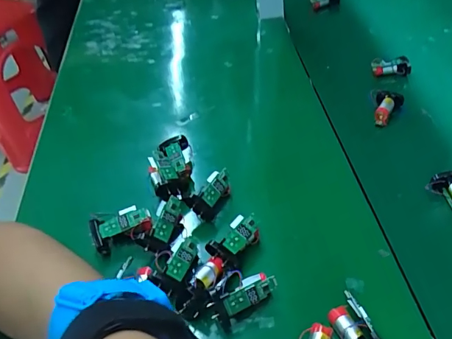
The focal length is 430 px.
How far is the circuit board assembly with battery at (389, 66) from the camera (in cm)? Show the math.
Opposite edges: (371, 69), (411, 64)
True size ~ 5.5 cm
Apparent size = sqrt((411 - 371)**2 + (69 - 64)**2) = 40 px
Distance = focal length * true size / apparent size = 430 * 5.5 / 40 = 59.1 cm
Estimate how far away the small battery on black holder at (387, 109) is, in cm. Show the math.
Opposite edges: (382, 90), (382, 127)
True size ~ 4.5 cm
Apparent size = 127 - 90 = 37 px
Distance = focal length * true size / apparent size = 430 * 4.5 / 37 = 52.3 cm
